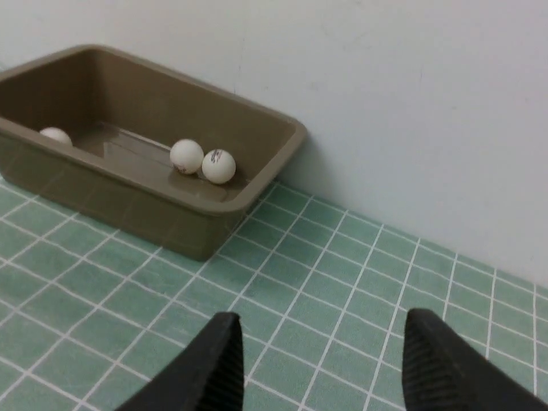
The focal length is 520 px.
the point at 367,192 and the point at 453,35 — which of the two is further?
the point at 367,192

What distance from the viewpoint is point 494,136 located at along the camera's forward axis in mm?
532

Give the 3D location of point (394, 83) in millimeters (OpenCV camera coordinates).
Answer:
(129, -131, 549)

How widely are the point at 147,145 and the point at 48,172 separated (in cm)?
16.5

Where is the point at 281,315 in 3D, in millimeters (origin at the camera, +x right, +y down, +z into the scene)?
(7, 101, 476)

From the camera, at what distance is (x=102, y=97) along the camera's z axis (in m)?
0.66

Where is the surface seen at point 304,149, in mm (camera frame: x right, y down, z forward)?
(37, -68, 627)

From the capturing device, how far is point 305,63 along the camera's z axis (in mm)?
578

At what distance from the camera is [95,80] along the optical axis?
64.5cm

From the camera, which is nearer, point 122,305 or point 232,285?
point 122,305

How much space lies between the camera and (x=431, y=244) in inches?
24.08

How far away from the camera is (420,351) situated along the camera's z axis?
101 mm

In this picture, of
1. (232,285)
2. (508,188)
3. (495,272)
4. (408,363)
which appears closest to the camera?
(408,363)

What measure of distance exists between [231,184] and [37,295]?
0.24 m

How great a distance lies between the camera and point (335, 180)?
24.85 inches

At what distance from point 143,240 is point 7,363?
163 millimetres

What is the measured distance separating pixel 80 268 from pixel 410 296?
321 mm

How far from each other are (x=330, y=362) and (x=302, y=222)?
0.19m

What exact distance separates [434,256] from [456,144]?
0.436 feet

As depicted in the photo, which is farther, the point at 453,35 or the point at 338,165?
the point at 338,165

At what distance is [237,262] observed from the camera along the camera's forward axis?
52.0 centimetres

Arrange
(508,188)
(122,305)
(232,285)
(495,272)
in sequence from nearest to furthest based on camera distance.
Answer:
(122,305) < (232,285) < (508,188) < (495,272)

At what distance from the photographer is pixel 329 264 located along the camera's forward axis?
54.6 centimetres
